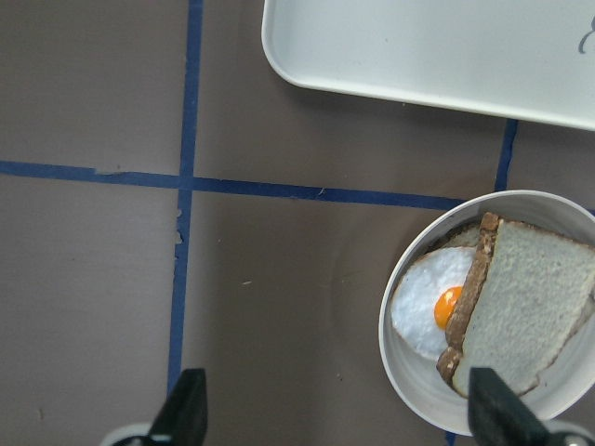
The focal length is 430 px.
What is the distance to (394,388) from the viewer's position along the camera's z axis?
0.365 m

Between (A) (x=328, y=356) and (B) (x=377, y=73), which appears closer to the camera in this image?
(B) (x=377, y=73)

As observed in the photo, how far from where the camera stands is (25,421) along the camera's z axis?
343mm

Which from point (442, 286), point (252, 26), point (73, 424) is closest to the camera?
point (252, 26)

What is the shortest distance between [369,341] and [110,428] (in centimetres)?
22.3

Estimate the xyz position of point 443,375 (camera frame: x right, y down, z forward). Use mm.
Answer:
(104, 109, 311)

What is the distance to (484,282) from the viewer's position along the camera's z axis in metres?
0.298

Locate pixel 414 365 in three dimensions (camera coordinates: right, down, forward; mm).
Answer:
(92, 114, 349)

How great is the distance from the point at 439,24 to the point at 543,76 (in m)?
0.089

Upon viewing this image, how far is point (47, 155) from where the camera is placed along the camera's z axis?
0.996 feet

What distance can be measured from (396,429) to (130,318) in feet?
0.793

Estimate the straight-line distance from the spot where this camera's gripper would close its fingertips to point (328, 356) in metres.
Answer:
0.199

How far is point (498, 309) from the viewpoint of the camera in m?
0.308

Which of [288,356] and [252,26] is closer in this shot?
[252,26]

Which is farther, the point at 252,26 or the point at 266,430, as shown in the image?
the point at 266,430

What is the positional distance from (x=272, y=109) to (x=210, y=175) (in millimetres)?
66

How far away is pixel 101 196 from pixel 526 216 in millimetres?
319

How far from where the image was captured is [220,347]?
1.127ft

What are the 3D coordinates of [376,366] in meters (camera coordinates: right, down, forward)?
(0.063, 0.118, 0.359)

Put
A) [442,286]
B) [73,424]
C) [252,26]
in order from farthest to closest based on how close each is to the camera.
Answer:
1. [73,424]
2. [442,286]
3. [252,26]

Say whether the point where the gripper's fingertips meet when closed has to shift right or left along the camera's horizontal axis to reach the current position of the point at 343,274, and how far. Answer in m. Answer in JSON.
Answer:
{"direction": "right", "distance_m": 0.022}

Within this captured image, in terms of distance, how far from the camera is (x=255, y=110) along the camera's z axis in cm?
30.9

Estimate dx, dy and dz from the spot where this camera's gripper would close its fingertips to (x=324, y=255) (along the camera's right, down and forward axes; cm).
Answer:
(0.7, -3.4, 17.5)

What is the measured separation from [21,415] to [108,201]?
191mm

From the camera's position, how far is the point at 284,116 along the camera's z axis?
31.1 cm

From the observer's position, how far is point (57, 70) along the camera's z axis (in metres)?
0.293

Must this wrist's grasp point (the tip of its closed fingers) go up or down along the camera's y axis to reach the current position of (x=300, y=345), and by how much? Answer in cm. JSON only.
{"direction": "down", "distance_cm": 4.0}
